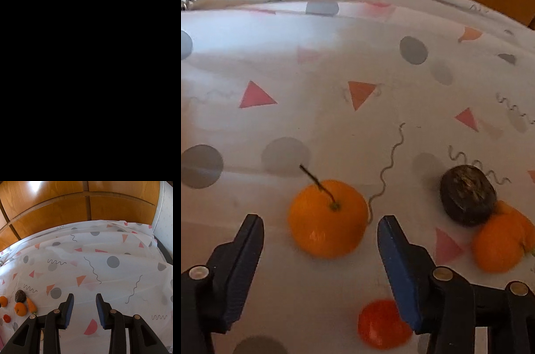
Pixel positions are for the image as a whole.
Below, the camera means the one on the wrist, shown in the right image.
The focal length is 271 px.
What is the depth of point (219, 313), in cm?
6.1
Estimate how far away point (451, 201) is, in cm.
15.8
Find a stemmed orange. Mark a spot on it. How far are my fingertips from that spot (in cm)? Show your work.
Where the fingertips would meet: at (319, 219), depth ≈ 13.1 cm
Stemmed orange: at (327, 217), depth ≈ 12.2 cm
Ahead = object depth − fingertip depth = 12.2 − 13.1 = -0.9 cm
Right of the fingertips ≈ 0.4 cm
Down from the fingertips ≈ -0.3 cm
Straight-line distance = √(ahead² + right² + down²) = √((-0.9)² + 0.4² + (-0.3)²) = 1.0 cm
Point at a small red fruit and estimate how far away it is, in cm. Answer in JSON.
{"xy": [381, 323], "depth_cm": 10.8}
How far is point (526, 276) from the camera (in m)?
0.146
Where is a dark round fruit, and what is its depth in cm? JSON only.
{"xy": [468, 193], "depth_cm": 15.5}
